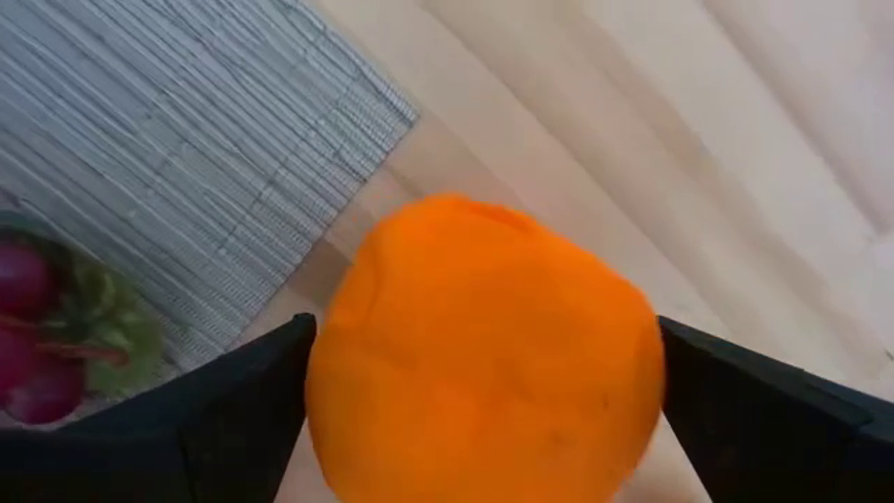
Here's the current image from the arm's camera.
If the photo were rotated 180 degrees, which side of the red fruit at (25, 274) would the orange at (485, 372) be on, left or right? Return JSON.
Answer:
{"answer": "left"}
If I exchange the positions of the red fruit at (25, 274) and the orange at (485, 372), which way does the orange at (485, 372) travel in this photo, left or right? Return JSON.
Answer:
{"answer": "left"}
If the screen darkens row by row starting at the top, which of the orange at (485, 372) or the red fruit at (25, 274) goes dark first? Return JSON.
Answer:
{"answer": "the red fruit"}
